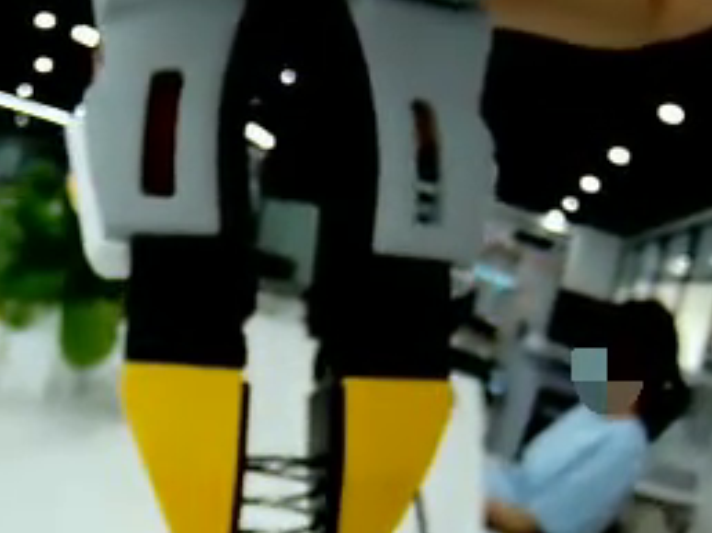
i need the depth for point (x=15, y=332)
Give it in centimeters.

about 62.7 centimeters

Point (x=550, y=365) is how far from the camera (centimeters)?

about 309.0 centimeters

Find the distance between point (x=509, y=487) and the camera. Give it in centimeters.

about 113.3 centimeters

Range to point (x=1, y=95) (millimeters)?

about 4986 millimeters

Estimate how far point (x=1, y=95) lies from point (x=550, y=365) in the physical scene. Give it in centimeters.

about 544.6 centimeters

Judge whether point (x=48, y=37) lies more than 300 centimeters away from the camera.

yes

